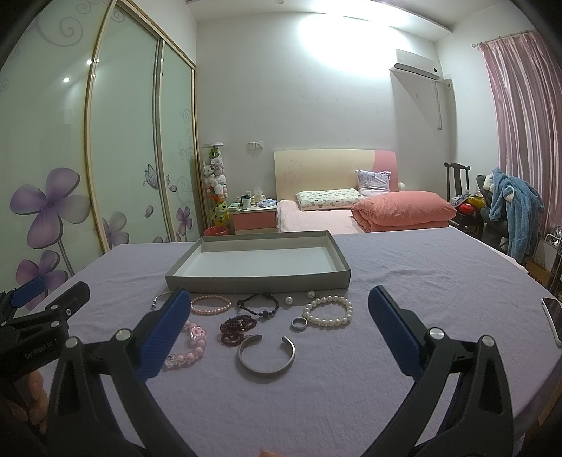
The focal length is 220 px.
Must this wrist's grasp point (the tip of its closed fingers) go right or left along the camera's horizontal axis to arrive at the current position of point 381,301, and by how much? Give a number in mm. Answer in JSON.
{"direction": "right", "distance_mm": 47}

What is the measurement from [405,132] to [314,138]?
1.238 m

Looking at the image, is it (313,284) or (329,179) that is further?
(329,179)

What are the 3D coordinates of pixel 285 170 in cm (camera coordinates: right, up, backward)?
(5.4, 64.4, -232.3)

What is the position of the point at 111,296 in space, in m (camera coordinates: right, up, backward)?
(-0.344, -0.137, -0.325)

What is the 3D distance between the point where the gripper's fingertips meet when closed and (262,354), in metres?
0.151

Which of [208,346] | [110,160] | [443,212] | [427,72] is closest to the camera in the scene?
[208,346]

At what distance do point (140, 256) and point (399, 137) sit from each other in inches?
112.58

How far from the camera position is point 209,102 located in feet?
6.954

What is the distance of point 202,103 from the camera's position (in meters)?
2.117

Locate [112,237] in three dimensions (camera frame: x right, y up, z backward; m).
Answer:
(-0.944, -0.049, -0.952)

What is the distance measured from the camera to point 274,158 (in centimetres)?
229.6

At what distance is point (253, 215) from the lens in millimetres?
2169

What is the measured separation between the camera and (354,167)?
230.7 cm

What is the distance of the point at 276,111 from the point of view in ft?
7.183

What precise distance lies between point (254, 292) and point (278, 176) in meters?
2.105

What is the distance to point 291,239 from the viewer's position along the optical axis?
1.744ft

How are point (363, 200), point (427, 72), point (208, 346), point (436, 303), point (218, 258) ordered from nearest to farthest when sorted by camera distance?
point (208, 346) < point (436, 303) < point (218, 258) < point (363, 200) < point (427, 72)

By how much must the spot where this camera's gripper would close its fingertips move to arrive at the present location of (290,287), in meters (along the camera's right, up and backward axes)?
(0.015, -0.058, -0.213)

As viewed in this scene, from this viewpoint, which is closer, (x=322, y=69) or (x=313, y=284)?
(x=313, y=284)

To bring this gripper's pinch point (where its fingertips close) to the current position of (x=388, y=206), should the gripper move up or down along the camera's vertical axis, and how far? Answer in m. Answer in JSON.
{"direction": "up", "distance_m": 0.186}

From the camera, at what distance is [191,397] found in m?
0.160

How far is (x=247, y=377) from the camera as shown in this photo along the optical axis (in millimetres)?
194

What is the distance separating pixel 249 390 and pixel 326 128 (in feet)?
8.264

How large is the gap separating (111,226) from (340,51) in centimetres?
293.5

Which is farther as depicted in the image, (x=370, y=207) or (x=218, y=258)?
(x=370, y=207)

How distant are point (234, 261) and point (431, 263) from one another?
440 mm
